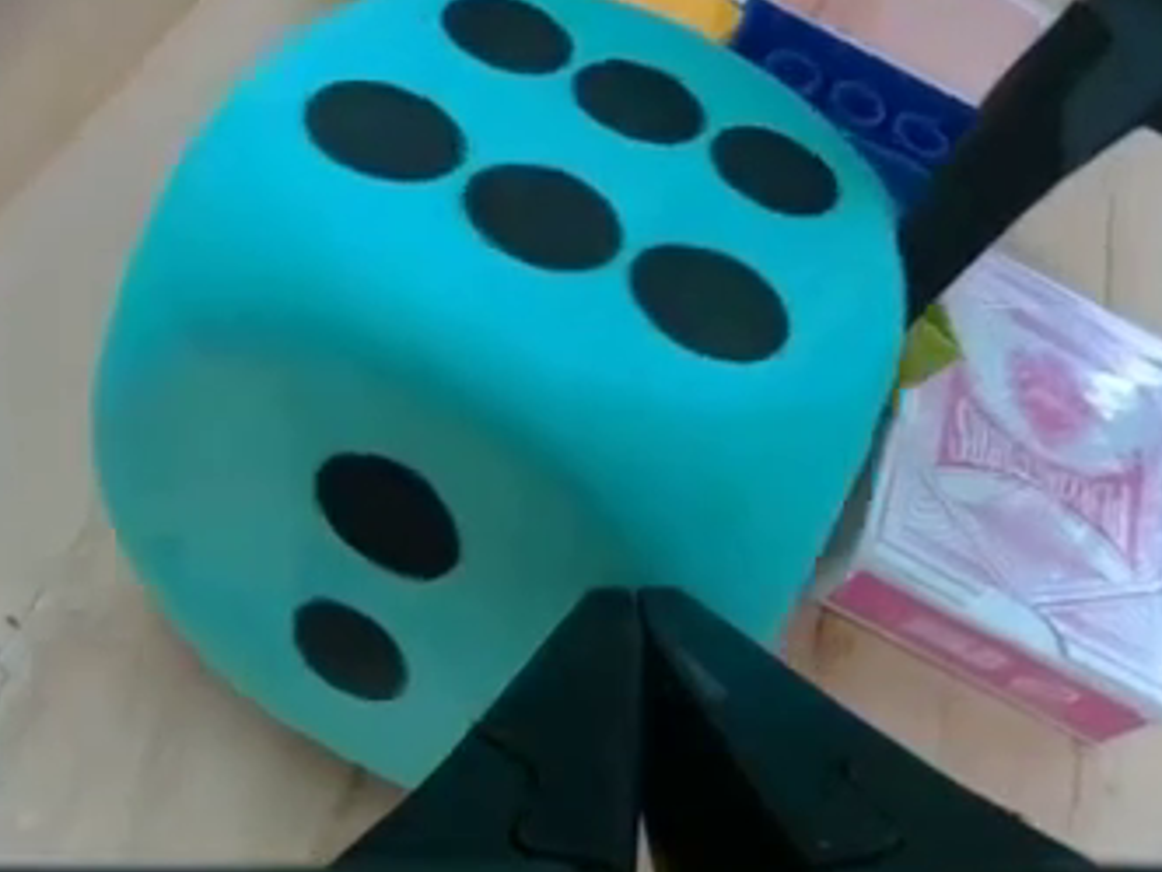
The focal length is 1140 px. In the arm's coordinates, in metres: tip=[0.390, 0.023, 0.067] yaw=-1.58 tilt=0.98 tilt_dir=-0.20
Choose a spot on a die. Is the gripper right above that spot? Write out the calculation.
Die: pixel (463, 467)
Spot straight below the gripper: (473, 845)
Gap right in the image ≈ -0.020 m
Gap up in the image ≈ 0.013 m
Image right, in the arm's axes = (cos(yaw), sin(yaw)) = (cos(-1.58), sin(-1.58)) = (-0.009, -1.000)
Image up, in the arm's axes = (-sin(yaw), cos(yaw)) = (1.000, -0.009)
Move = gap right × image right + gap up × image up = -0.020 × (-0.009, -1.000) + 0.013 × (1.000, -0.009) = (0.013, 0.020) m
Target = tip + move = (0.390, 0.023) + (0.013, 0.020) = (0.403, 0.043) m
Distance to move = √(0.013² + 0.020²) = 0.024 m
Lined up (within 0.02 m)? 0.024 ≥ 0.02, so no
